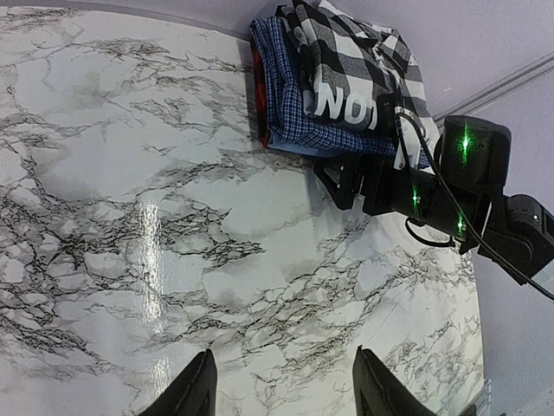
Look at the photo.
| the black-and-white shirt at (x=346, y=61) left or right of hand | right |
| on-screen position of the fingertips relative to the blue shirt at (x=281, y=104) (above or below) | below |
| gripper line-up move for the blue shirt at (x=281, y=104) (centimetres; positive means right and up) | (-0.3, 6.9) |
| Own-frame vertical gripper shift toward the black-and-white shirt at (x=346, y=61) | up |
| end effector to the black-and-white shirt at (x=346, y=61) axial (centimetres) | 29.3 |
